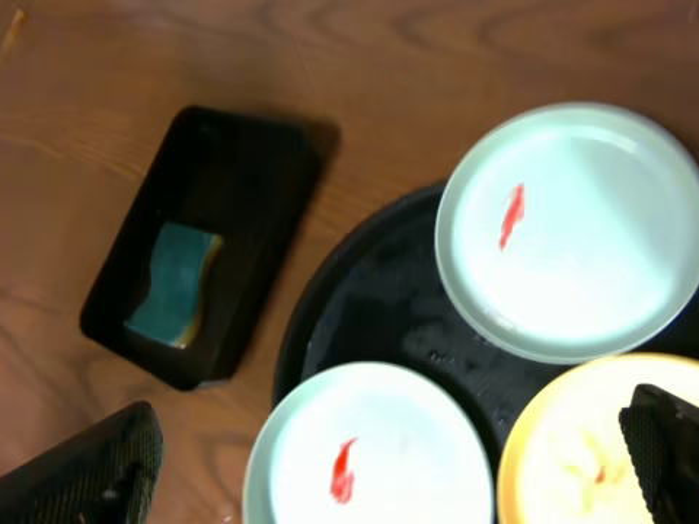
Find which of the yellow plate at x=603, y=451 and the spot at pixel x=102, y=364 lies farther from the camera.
the spot at pixel x=102, y=364
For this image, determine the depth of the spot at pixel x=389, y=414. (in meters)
0.369 m
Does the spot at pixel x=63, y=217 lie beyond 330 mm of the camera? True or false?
true
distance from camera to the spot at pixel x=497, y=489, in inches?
13.0 in
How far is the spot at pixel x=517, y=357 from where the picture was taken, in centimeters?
34.7 cm
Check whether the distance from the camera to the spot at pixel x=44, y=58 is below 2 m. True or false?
true
